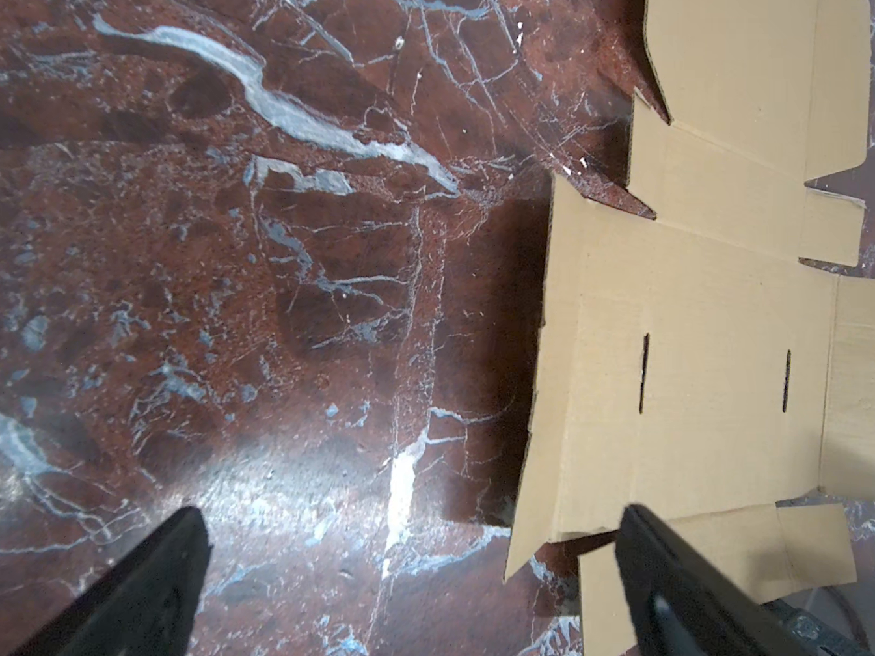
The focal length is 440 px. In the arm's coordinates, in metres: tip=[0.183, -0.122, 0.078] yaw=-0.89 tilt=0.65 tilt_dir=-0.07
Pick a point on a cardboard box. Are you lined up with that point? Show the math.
Cardboard box: at (728, 377)
Where the gripper would land if it went straight down: (322, 428)
Gap right in the image ≈ 0.240 m
Gap up in the image ≈ -0.005 m (as if seen from straight overhead; perspective puts the point's pixel above the landing spot)
Image right, in the arm's axes = (cos(yaw), sin(yaw)) = (cos(-0.89), sin(-0.89)) = (0.629, -0.777)
Image up, in the arm's axes = (-sin(yaw), cos(yaw)) = (0.777, 0.629)
Move = gap right * image right + gap up * image up = 0.240 * (0.629, -0.777) + (-0.005) * (0.777, 0.629) = (0.147, -0.190) m
New position = tip + move = (0.183, -0.122) + (0.147, -0.190) = (0.330, -0.312) m
Distance to move = sqrt(0.147^2 + (-0.190)^2) = 0.240 m
Lined up (within 0.02 m)? 0.240 >= 0.02, so no
